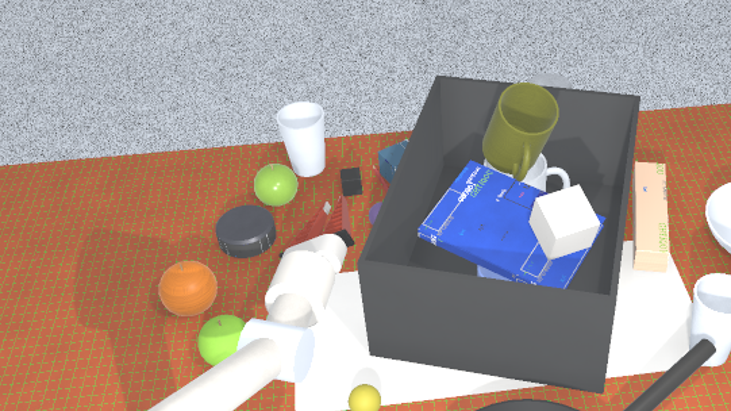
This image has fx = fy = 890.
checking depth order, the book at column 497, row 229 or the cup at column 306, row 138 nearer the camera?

The book

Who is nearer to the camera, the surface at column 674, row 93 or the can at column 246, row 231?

The can at column 246, row 231

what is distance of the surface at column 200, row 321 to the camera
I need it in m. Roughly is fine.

Roughly 1.2 meters

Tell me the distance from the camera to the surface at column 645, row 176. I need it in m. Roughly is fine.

Roughly 1.3 meters

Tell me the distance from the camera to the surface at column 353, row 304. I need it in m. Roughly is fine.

Roughly 1.2 meters

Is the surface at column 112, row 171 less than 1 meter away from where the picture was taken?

No

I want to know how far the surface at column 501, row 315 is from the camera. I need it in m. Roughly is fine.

Roughly 1.0 meters

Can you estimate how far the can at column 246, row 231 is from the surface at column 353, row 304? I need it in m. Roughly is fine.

Roughly 0.2 meters

